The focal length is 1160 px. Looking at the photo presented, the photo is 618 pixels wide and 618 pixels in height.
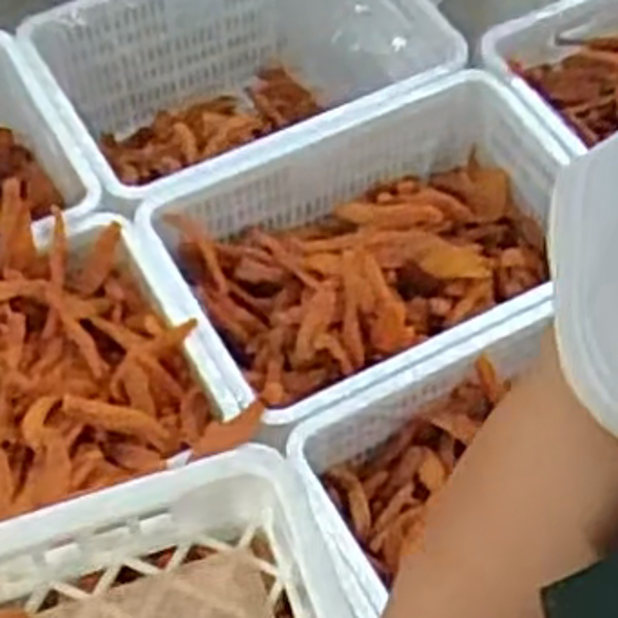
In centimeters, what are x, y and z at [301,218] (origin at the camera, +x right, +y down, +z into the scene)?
(-0.9, -12.1, 156.0)

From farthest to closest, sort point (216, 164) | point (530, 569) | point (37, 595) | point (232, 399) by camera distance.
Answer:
1. point (216, 164)
2. point (232, 399)
3. point (37, 595)
4. point (530, 569)

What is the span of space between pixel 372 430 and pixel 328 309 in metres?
0.148

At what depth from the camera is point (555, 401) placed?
440mm

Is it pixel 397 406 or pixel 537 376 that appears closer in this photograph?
pixel 537 376

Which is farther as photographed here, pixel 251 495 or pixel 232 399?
pixel 232 399

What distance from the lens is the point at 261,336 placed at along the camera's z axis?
141.2cm

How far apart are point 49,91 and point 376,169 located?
429 millimetres

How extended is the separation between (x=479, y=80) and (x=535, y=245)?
0.746 ft

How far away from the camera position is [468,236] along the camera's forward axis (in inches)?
59.57

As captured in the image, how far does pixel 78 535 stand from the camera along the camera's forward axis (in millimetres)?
583

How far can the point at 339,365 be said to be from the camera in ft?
4.568

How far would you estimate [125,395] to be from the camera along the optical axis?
4.251ft

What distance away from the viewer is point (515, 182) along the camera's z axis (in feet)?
5.098

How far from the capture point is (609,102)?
1493 mm

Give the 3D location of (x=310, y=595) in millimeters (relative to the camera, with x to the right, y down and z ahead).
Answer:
(1, 141, 562)

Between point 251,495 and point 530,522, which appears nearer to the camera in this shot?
point 530,522

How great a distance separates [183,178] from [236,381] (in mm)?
291

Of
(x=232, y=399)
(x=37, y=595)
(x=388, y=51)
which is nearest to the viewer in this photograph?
(x=37, y=595)

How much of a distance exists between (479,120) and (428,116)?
2.78 inches

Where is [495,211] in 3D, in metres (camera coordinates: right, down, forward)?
(0.252, -0.132, 1.558)

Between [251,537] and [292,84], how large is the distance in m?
1.281

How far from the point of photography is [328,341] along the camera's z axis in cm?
134.9
